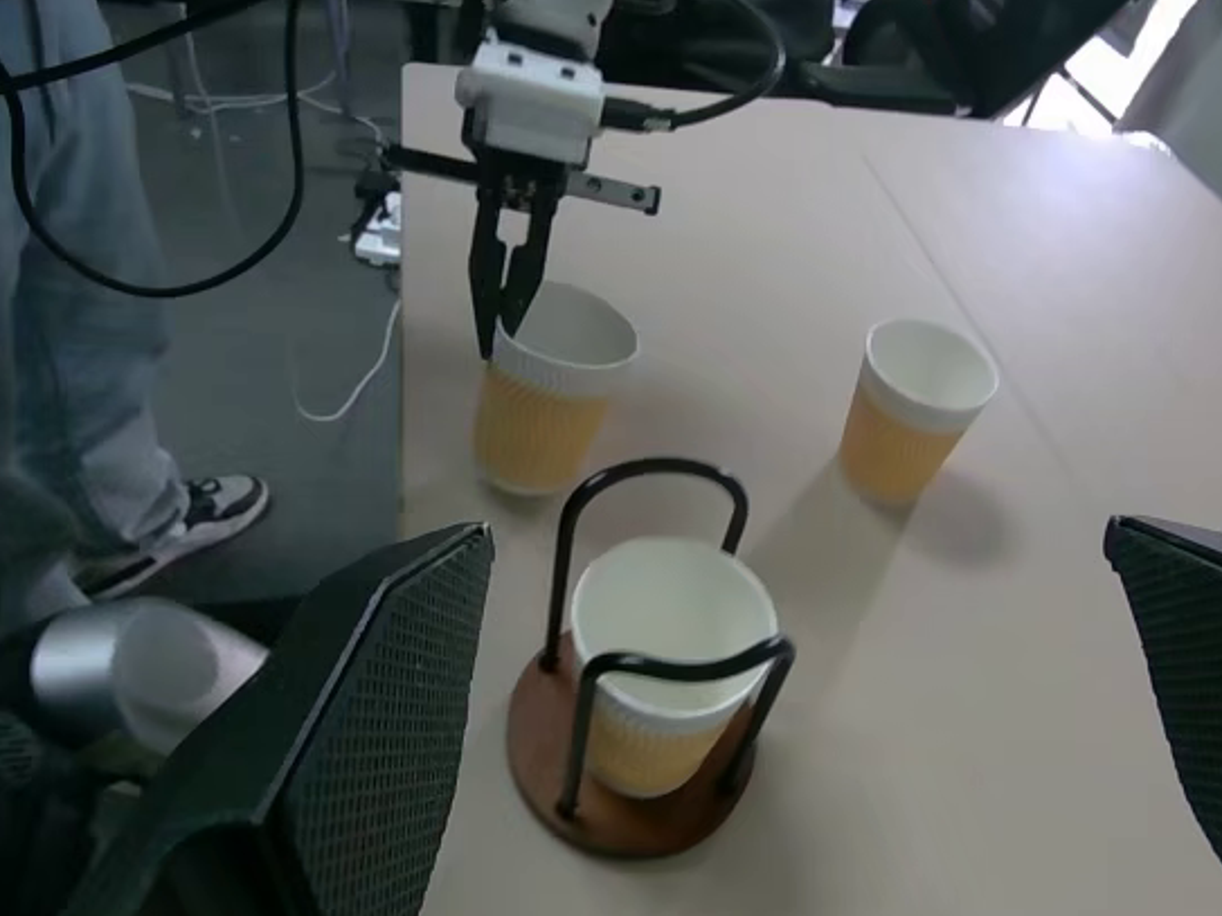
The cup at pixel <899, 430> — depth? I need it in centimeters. 46
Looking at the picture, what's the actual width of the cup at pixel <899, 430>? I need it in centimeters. 6
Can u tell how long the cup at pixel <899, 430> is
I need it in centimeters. 10
